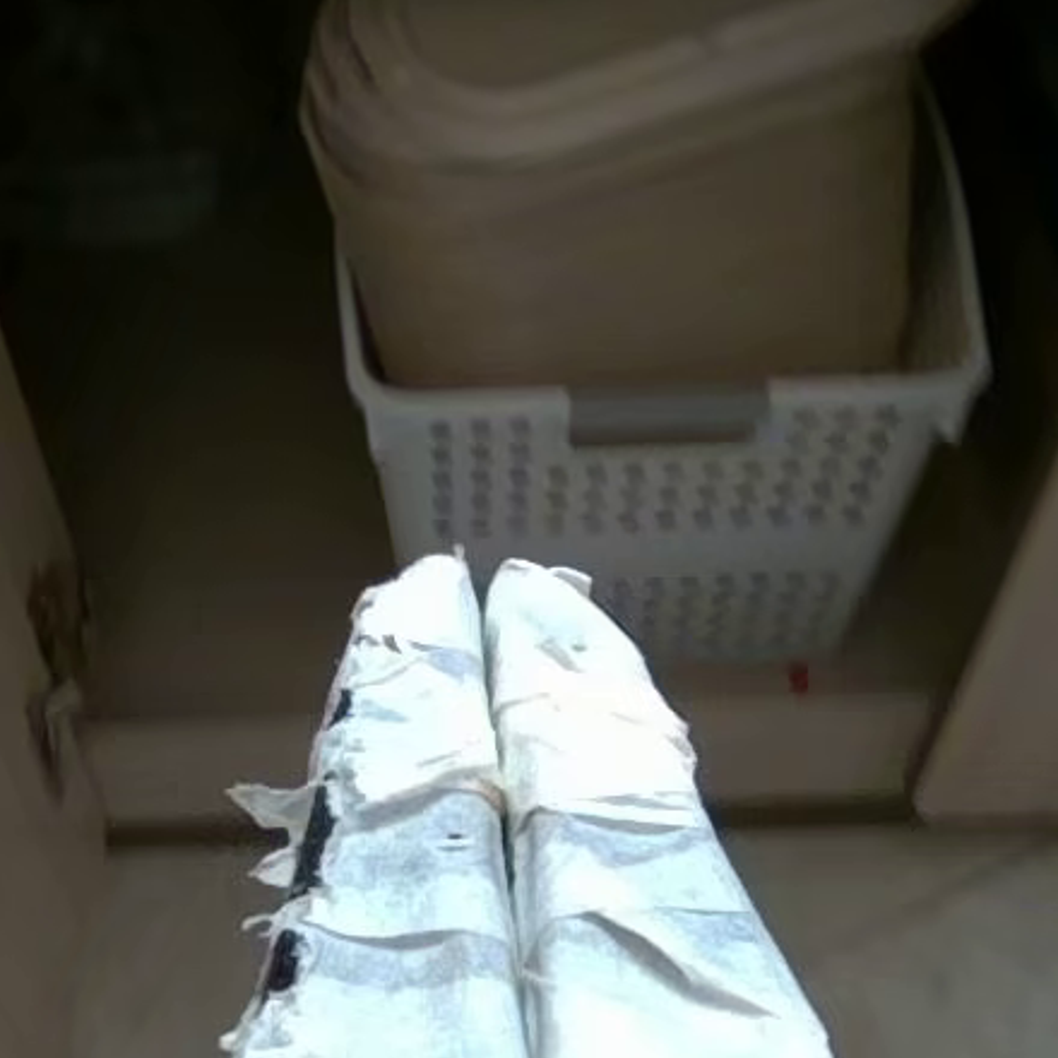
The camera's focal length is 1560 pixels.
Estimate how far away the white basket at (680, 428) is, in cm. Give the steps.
Physical size: about 25.1 cm
Edge pixels: (388, 505), (984, 348)
Size in pixels = sqrt((984 - 388)^2 + (505 - 348)^2) = 616 px
Depth = focal length * physical size / size in pixels = 1560 * 25.1 / 616 = 63.6 cm
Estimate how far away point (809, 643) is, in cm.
76.4
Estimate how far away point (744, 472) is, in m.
0.655
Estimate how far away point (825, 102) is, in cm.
55.9
